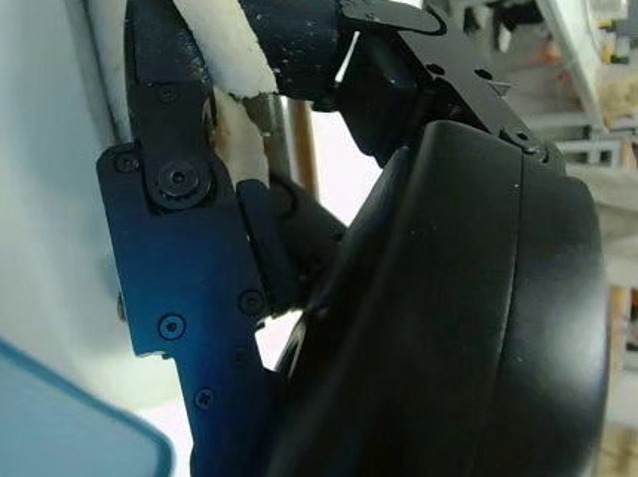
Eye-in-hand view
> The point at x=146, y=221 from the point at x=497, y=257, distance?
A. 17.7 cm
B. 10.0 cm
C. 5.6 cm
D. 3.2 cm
C.
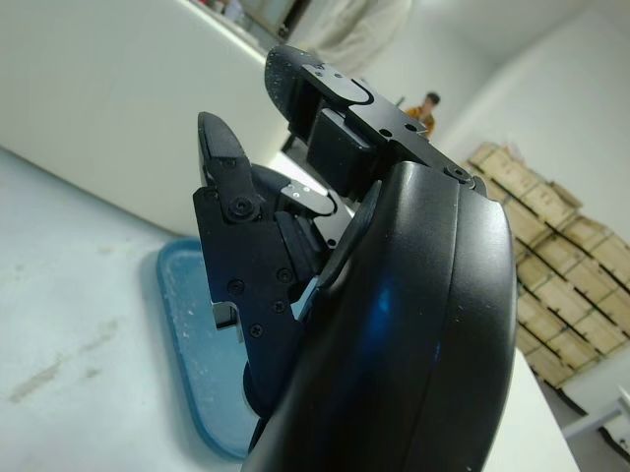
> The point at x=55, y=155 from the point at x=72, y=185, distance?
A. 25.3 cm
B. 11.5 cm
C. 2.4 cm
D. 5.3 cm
C.
